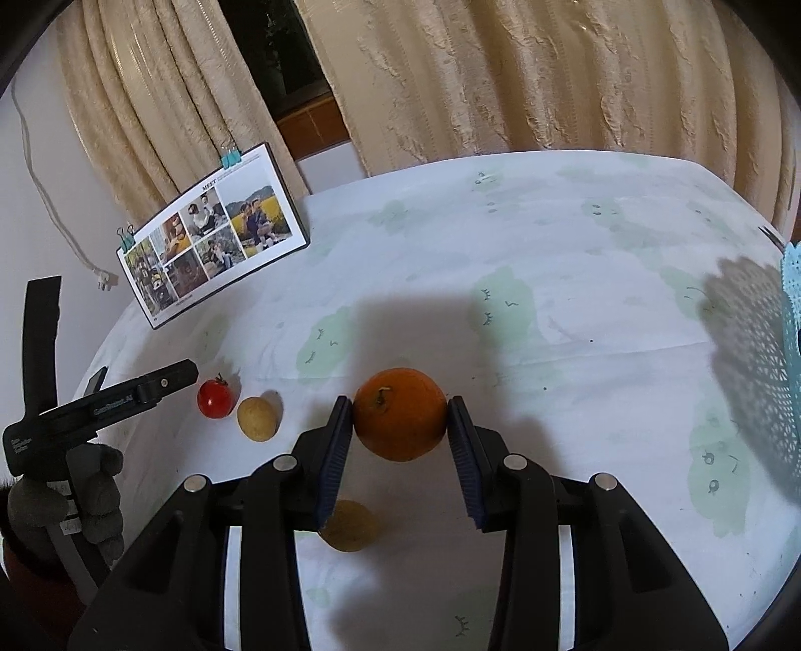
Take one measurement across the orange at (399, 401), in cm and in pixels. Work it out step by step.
Real size ~ 3.6 cm
Endpoints: (399, 368), (399, 461)
Size in the image = 461 - 368 = 93 px
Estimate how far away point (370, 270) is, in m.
0.27
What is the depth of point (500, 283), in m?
0.20
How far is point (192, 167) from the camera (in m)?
0.55
